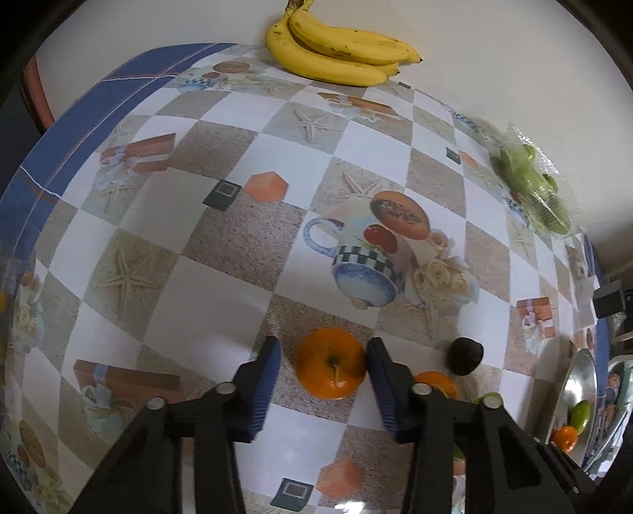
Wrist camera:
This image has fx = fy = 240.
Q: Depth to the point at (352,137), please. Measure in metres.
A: Roughly 0.194 m from the viewpoint.
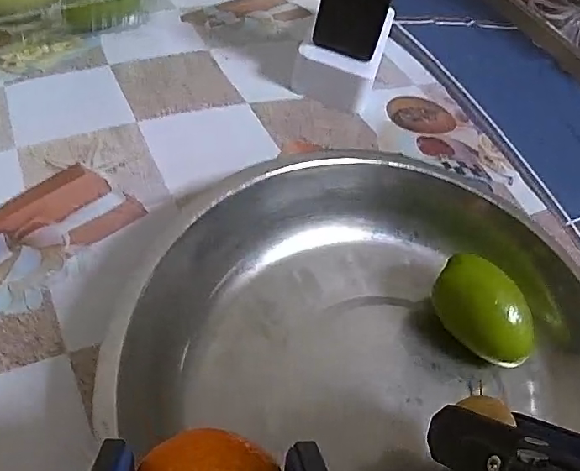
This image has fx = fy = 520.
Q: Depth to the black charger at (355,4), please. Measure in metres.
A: Roughly 0.269 m from the viewpoint.
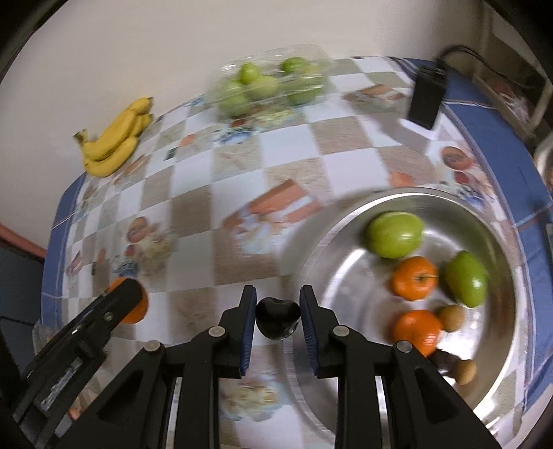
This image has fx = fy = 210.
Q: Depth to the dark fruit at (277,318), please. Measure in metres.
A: Roughly 0.109 m from the viewpoint.
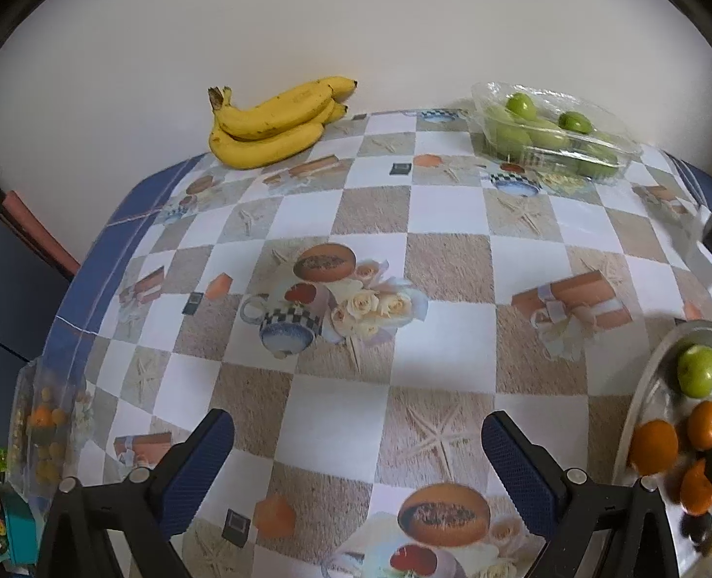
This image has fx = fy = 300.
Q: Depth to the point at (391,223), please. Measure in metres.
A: Roughly 0.246 m from the viewpoint.
